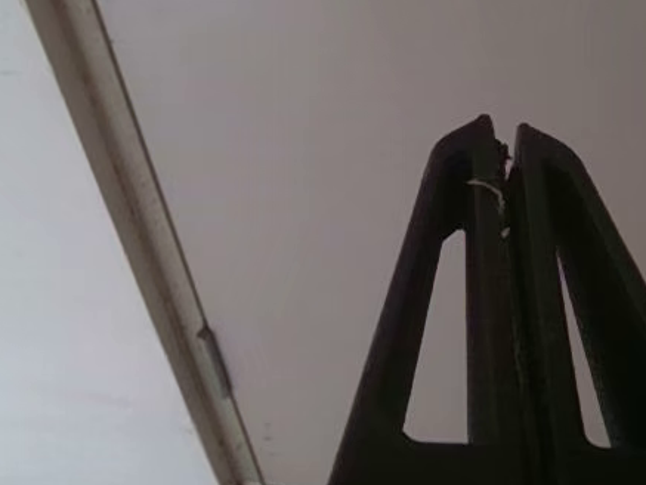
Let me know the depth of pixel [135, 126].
The camera sees pixel [135, 126] at a depth of 77.5 cm.

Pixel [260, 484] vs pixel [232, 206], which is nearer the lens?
Looking at pixel [260, 484] and pixel [232, 206], the camera sits closer to pixel [232, 206].

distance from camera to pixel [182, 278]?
From the lens, pixel [182, 278] is about 90.4 cm away.

